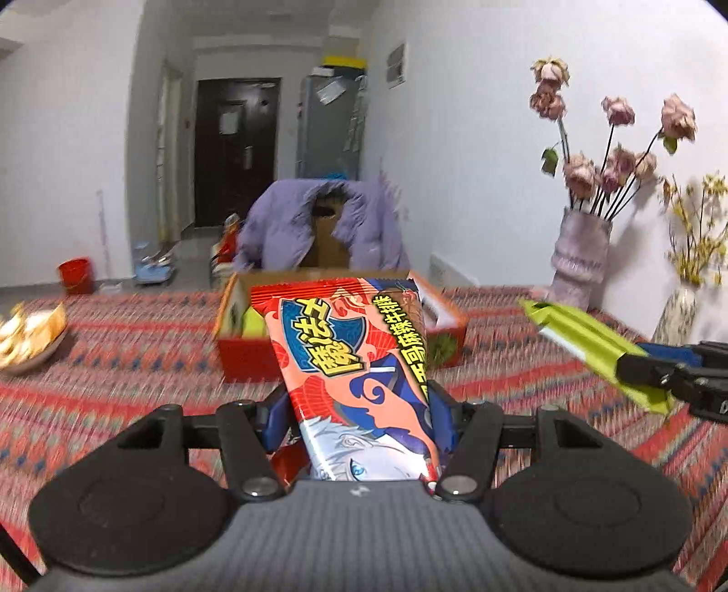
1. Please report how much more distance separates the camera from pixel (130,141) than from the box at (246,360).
About 163 cm
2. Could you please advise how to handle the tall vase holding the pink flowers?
Please grip the vase gently around its body and keep it upright, so that it doesn't tip and the flowers aren't knocked.
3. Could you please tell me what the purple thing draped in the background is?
A puffy purple jacket
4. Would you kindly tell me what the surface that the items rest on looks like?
It is covered with a mostly red cloth in a striped, multicoloured pattern.
